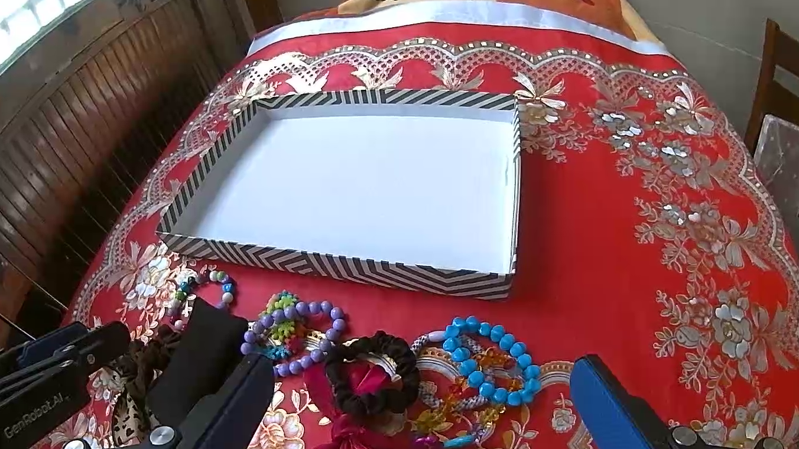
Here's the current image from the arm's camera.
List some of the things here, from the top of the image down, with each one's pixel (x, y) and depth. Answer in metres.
1. striped white box: [411, 189]; 0.329 m
2. multicolored bead bracelet: [174, 309]; 0.277 m
3. blue bead bracelet: [460, 353]; 0.218 m
4. black scrunchie: [395, 400]; 0.199 m
5. leopard print scrunchie: [132, 422]; 0.188 m

